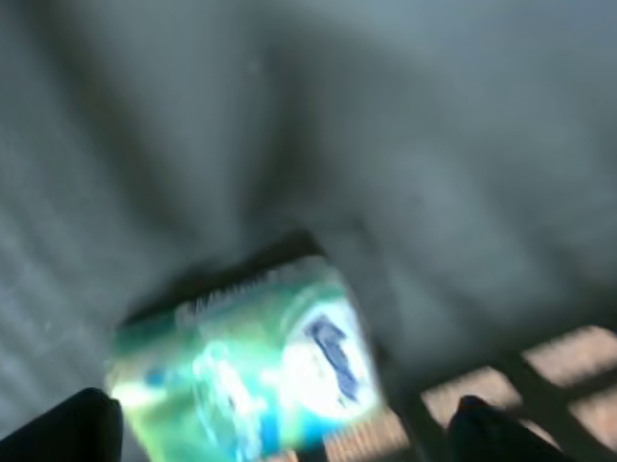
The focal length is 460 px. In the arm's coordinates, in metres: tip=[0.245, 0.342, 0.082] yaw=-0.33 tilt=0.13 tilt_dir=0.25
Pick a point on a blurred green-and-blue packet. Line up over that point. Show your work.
Blurred green-and-blue packet: at (245, 368)
Going straight down, the gripper lands at: (267, 340)
Gap right in the image ~ -0.006 m
Gap up in the image ~ -0.007 m
Image right, in the arm's axes = (cos(yaw), sin(yaw)) = (cos(-0.33), sin(-0.33)) = (0.946, -0.324)
Image up, in the arm's axes = (-sin(yaw), cos(yaw)) = (0.324, 0.946)
Move = gap right * image right + gap up * image up = -0.006 * (0.946, -0.324) + (-0.007) * (0.324, 0.946) = (-0.008, -0.005) m
Goal = tip + move = (0.245, 0.342) + (-0.008, -0.005) = (0.237, 0.337) m
Distance to move = sqrt((-0.008)**2 + (-0.005)**2) = 0.009 m
Lined up before the move (within 0.02 m)? 0.009 < 0.02, so yes
